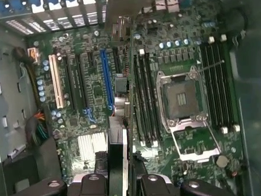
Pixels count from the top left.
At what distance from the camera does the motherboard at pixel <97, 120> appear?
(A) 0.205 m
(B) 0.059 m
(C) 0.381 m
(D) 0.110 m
(C)
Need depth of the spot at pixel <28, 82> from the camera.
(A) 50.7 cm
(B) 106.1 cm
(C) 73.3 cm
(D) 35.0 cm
(D)
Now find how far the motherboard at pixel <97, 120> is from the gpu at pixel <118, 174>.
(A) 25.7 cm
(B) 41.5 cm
(A)
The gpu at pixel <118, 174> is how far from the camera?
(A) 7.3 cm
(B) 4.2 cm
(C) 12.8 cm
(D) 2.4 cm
(C)
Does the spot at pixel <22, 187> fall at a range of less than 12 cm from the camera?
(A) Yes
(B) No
(B)
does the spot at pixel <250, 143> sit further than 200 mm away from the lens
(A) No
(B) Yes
(B)
